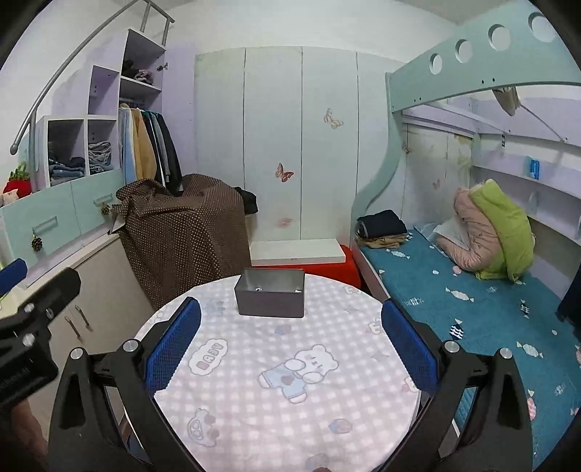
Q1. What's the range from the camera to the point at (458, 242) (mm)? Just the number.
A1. 1114

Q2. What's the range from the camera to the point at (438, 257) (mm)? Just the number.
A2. 1197

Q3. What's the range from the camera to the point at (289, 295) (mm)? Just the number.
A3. 429

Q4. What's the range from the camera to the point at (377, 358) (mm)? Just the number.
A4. 328

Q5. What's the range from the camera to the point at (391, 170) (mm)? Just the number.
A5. 1451

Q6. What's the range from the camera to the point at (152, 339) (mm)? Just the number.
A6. 70

